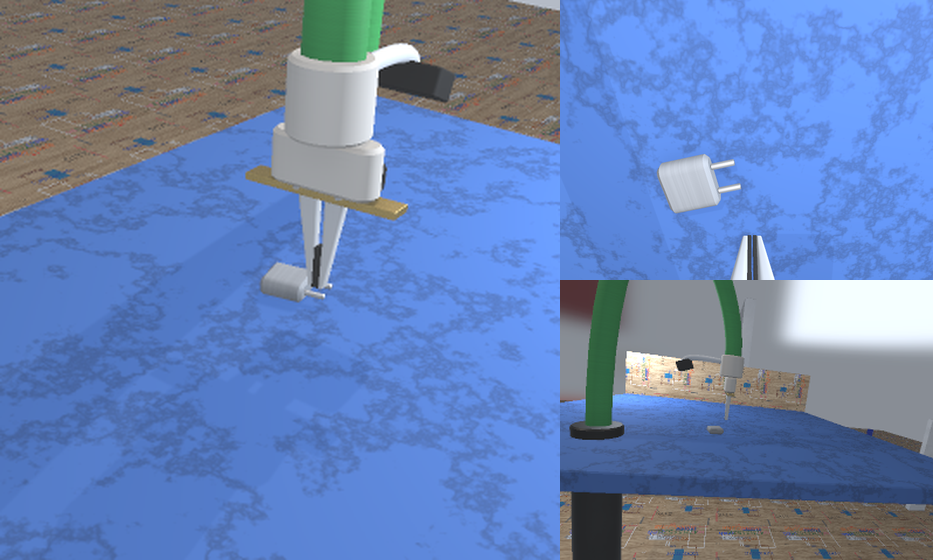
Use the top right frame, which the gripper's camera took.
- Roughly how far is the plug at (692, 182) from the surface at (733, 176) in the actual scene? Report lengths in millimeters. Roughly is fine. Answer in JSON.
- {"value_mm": 30}
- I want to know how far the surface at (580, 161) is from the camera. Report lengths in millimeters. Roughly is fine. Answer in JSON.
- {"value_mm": 163}
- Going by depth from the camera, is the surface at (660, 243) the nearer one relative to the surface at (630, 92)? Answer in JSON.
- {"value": false}
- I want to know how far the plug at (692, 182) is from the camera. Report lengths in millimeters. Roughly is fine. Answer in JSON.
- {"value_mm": 153}
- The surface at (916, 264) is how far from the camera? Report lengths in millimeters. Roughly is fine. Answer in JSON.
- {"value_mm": 204}
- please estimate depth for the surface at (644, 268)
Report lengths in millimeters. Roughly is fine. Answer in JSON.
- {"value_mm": 199}
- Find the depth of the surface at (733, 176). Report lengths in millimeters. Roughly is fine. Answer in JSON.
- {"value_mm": 170}
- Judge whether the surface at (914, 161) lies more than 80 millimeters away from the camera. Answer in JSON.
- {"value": true}
